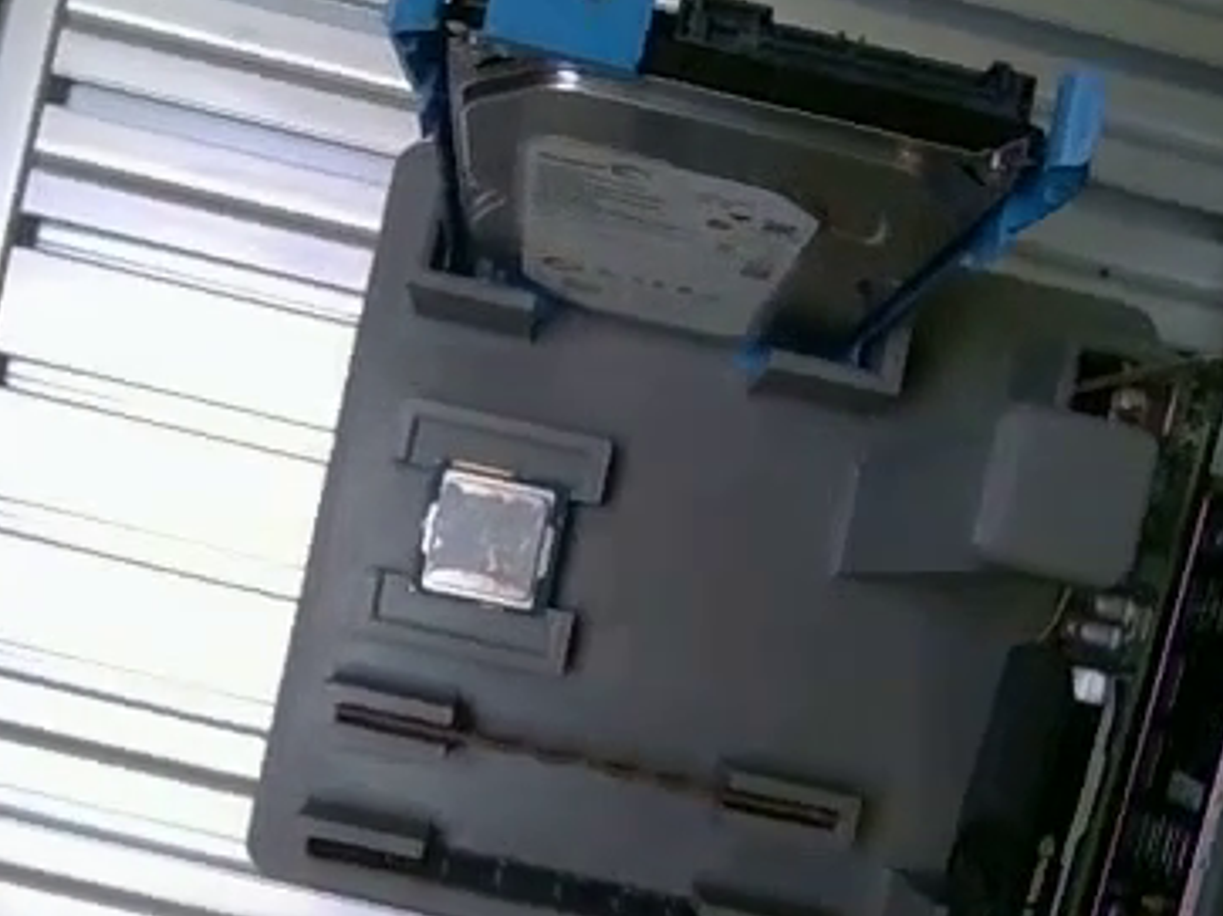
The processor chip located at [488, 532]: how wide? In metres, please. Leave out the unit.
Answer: 0.035
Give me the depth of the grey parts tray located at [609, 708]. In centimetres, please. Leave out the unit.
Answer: 36.7
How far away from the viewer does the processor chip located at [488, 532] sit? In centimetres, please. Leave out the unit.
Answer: 35.4
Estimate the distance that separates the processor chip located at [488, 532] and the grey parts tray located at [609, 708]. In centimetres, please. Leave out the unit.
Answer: 5.9
